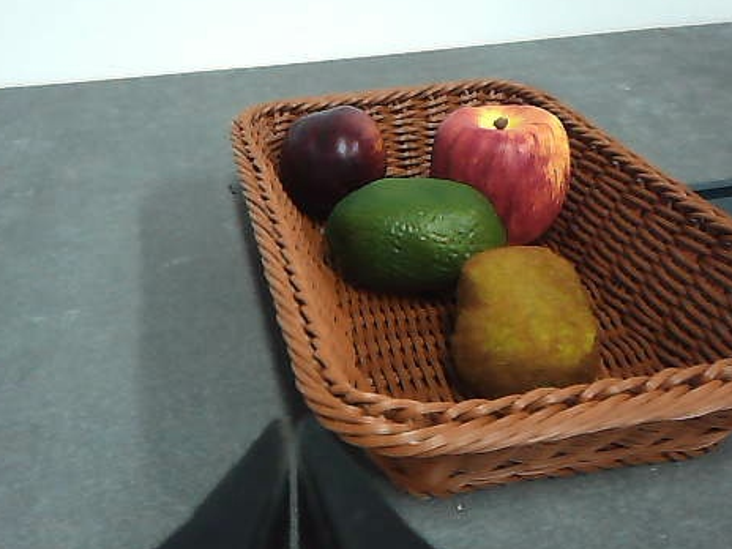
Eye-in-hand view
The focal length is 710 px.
### Suppose you trimmed away the left half of the picture. Would most of the wicker basket near (687, 286) remain?
a: yes
b: no
a

### Is there more horizontal room between the wicker basket near (687, 286) and the right edge of the photo than between it and the left edge?
a: yes
b: no
b

